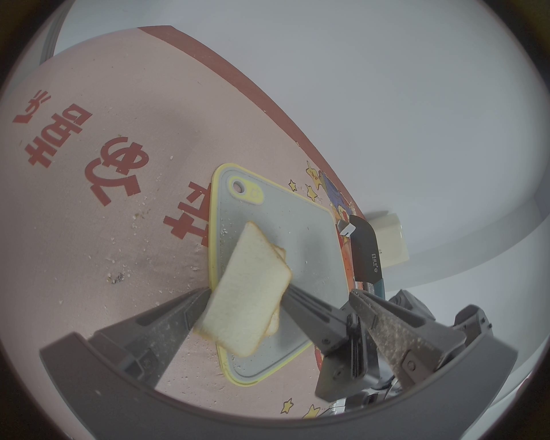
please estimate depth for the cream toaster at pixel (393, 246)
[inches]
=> It's about 22.5 in away.
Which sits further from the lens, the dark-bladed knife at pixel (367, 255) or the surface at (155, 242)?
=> That would be the dark-bladed knife at pixel (367, 255).
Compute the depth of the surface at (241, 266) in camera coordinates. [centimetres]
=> 9.5 cm from the camera.
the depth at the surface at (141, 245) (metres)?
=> The surface at (141, 245) sits about 0.072 m away.
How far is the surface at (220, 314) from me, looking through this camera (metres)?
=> 0.077 m, roughly.
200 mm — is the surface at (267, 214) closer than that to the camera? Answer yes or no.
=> yes
